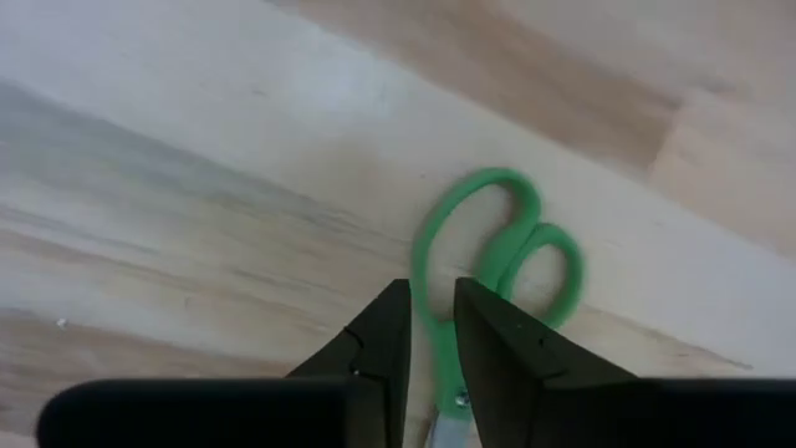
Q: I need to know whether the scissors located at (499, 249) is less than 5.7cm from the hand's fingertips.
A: Yes
